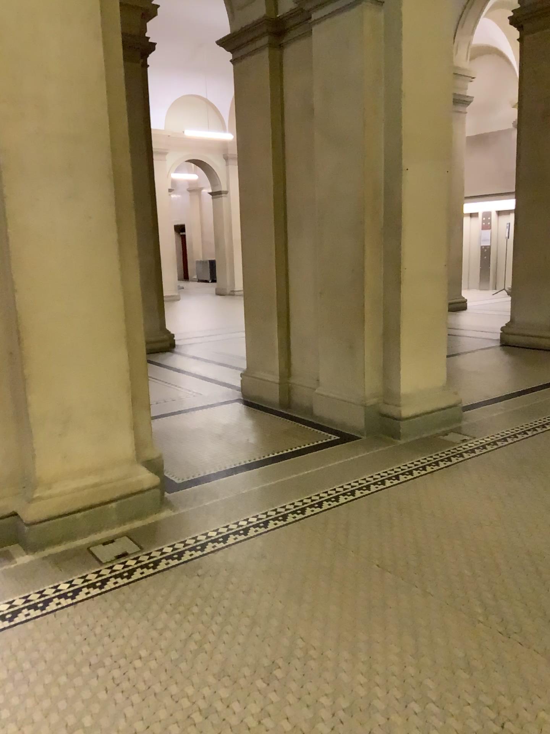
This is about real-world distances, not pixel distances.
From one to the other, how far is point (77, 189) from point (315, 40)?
7.95ft

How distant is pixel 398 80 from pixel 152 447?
3.00 meters

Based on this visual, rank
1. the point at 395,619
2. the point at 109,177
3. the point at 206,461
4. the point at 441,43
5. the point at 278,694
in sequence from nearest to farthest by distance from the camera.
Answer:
the point at 278,694 → the point at 395,619 → the point at 109,177 → the point at 206,461 → the point at 441,43

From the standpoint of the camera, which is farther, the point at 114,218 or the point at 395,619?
the point at 114,218

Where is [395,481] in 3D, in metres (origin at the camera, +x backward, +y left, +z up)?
(-3.67, -0.73, -0.74)

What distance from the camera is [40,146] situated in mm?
2842

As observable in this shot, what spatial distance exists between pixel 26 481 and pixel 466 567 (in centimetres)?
217

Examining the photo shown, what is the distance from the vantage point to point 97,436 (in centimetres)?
321

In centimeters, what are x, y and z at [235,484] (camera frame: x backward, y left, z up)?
(-371, 24, -76)

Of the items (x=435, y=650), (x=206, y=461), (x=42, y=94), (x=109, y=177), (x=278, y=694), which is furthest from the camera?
(x=206, y=461)

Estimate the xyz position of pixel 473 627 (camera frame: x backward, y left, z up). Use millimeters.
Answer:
(-2246, -733, -991)

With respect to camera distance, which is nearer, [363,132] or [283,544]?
[283,544]

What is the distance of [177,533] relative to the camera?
3.08 m

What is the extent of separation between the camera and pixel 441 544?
288 cm

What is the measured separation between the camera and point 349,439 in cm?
451

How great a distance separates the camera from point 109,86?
302cm

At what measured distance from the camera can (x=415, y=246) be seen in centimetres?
445

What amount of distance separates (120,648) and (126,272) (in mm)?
1814

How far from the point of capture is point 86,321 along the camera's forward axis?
310 centimetres

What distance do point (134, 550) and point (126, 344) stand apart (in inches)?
41.5

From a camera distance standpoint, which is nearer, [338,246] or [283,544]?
[283,544]

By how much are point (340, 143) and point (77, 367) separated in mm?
2610

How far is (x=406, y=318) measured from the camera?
4.51 metres
